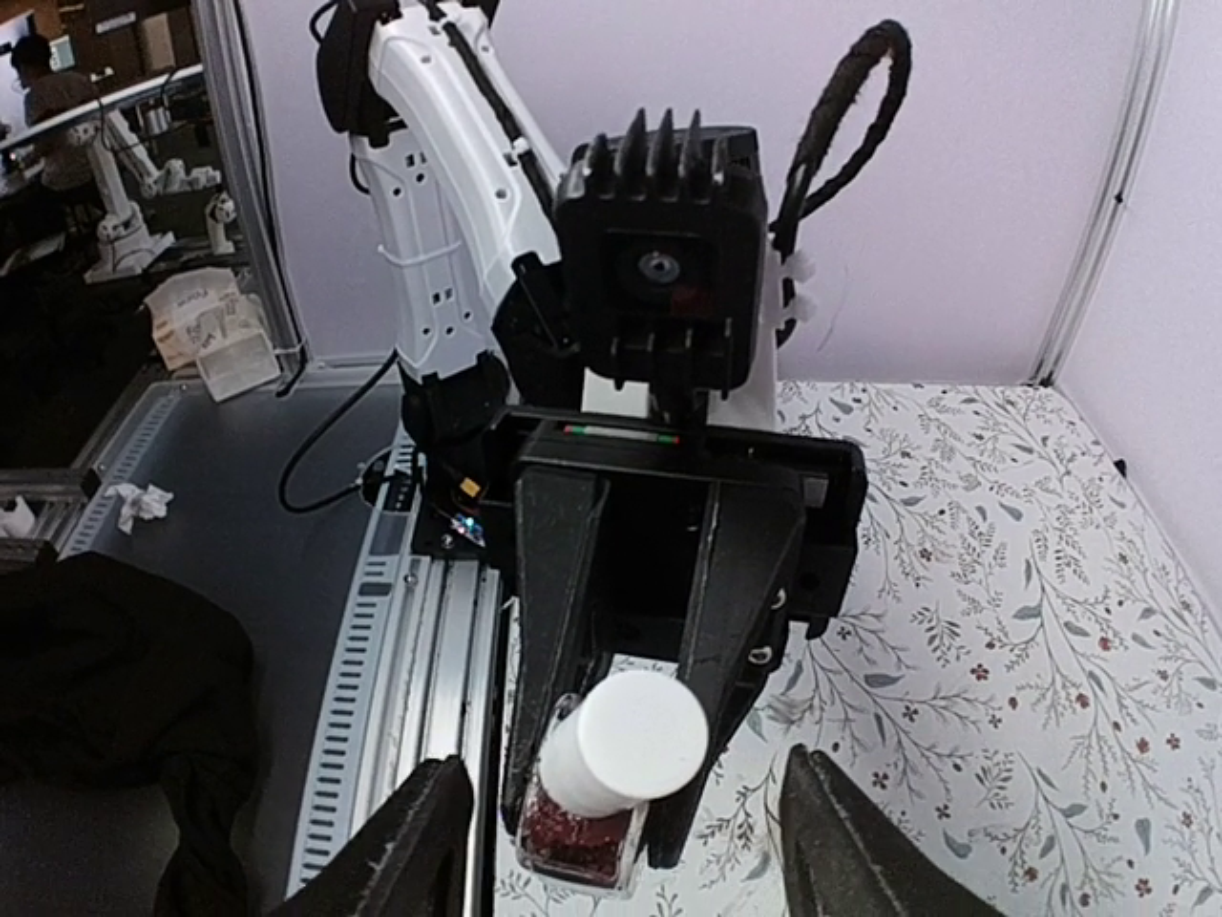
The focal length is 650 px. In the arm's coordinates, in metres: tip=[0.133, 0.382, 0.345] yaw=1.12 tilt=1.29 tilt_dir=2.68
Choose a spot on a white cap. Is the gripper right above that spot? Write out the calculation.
White cap: at (631, 746)
Spot straight below the gripper: (621, 787)
Error right in the picture ≈ 0.001 m
Error up in the picture ≈ 0.000 m
Picture right, in the arm's axes = (cos(yaw), sin(yaw)) = (cos(1.12), sin(1.12)) = (0.436, 0.900)
Picture up, in the arm's axes = (-sin(yaw), cos(yaw)) = (-0.900, 0.436)
Move = error right × picture right + error up × picture up = 0.001 × (0.436, 0.900) + 0.000 × (-0.900, 0.436) = (0.000, 0.001) m
Goal = tip + move = (0.133, 0.382) + (0.000, 0.001) = (0.133, 0.383) m
Distance to move = √(0.000² + 0.001²) = 0.001 m
Lined up (within 0.02 m)? 0.001 < 0.02, so yes
